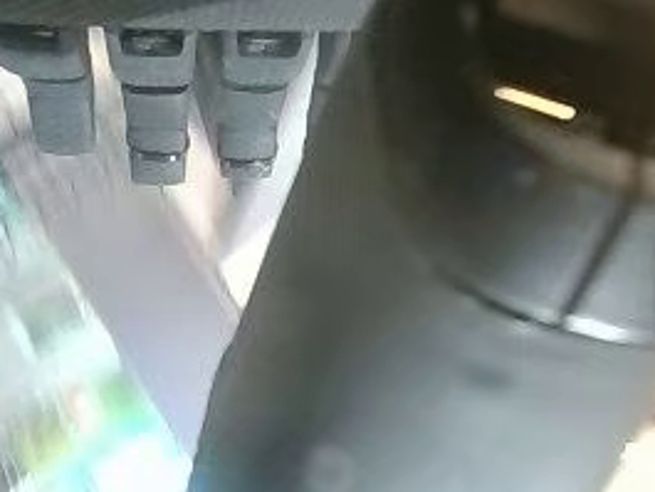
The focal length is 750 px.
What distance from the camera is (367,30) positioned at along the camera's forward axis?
62mm

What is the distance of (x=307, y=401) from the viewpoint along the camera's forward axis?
69 millimetres

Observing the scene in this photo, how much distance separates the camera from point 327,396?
6.8cm

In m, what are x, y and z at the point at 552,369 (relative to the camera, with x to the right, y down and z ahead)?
(0.017, 0.010, 0.060)

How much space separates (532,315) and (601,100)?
0.053ft

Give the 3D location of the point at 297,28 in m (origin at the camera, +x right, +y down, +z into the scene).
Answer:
(-0.005, -0.033, 0.116)

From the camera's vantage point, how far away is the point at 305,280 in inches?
2.66

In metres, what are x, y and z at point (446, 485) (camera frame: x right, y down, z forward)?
(0.010, 0.021, 0.068)

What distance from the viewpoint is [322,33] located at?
0.129 metres

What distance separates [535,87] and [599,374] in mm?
23

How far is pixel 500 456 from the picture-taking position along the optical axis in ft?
0.215

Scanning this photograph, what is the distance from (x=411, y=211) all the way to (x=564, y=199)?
0.43 inches

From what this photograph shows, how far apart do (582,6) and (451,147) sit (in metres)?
0.013

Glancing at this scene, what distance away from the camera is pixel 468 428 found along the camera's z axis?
0.064 metres

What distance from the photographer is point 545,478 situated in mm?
67

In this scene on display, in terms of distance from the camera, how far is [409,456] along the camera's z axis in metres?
0.067
